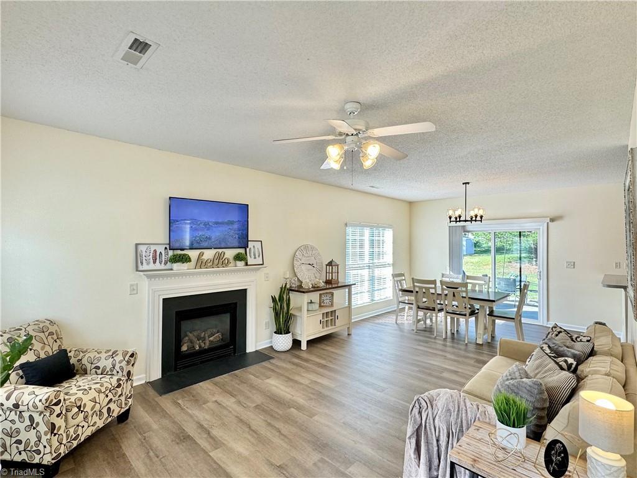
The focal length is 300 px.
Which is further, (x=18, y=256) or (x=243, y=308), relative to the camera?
(x=243, y=308)

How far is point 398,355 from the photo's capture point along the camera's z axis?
4277 millimetres

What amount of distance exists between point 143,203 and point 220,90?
194 cm

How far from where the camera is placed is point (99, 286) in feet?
10.2

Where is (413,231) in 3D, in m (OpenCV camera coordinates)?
(2.51, -0.20, 7.91)

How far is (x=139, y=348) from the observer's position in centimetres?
341

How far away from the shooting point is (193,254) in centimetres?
384

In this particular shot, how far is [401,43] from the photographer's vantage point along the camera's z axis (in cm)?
160

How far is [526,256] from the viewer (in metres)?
6.28

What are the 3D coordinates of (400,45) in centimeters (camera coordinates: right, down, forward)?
(44, -104, 162)

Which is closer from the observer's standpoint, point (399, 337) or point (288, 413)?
point (288, 413)

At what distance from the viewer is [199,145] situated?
3.38 metres

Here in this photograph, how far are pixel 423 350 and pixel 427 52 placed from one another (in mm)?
3993

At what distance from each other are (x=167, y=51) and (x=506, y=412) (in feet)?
8.57

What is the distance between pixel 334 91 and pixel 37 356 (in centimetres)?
313

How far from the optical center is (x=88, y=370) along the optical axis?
104 inches

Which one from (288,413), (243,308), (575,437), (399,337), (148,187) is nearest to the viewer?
(575,437)

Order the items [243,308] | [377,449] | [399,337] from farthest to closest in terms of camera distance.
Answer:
[399,337] > [243,308] > [377,449]

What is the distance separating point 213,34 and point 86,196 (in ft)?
7.91

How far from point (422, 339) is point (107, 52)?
17.0 feet

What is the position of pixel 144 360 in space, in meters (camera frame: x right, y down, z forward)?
(-1.98, 1.37, 3.42)

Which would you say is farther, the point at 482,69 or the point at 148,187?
the point at 148,187

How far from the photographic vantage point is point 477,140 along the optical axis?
3.14m
